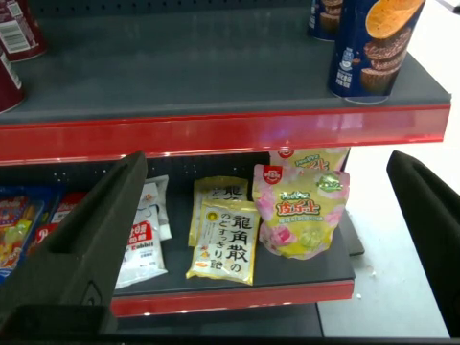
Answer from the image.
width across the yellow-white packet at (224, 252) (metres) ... 0.124
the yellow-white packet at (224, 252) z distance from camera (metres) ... 0.665
